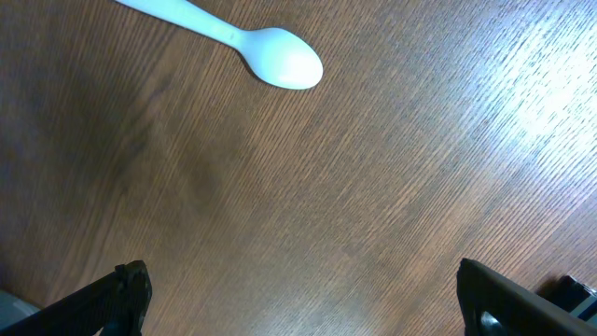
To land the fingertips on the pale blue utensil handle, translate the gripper 0.054 meters left, 0.073 meters up and 0.141 meters forward.
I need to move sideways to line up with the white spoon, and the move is 0.010 meters left.
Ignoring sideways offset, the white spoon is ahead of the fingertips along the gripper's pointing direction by 0.128 meters.
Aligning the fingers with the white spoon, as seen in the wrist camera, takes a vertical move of 0.055 meters up.
